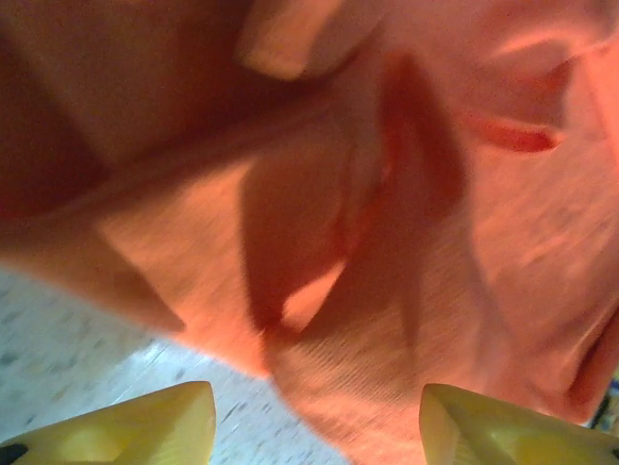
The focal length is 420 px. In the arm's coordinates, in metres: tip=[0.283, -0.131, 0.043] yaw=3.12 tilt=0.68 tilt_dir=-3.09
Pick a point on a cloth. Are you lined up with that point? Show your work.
Cloth: at (312, 270)
Spot straight below the gripper: (280, 372)
Error right in the picture ≈ 0.017 m
Error up in the picture ≈ 0.020 m
Picture right, in the arm's axes = (cos(yaw), sin(yaw)) = (cos(3.12), sin(3.12)) = (-1.000, 0.022)
Picture up, in the arm's axes = (-sin(yaw), cos(yaw)) = (-0.022, -1.000)
Move = error right × picture right + error up × picture up = 0.017 × (-1.000, 0.022) + 0.020 × (-0.022, -1.000) = (-0.017, -0.020) m
Goal = tip + move = (0.283, -0.131) + (-0.017, -0.020) = (0.266, -0.151) m
Distance to move = √((-0.017)² + (-0.020)²) = 0.026 m
Lined up (within 0.02 m)? 0.026 ≥ 0.02, so no
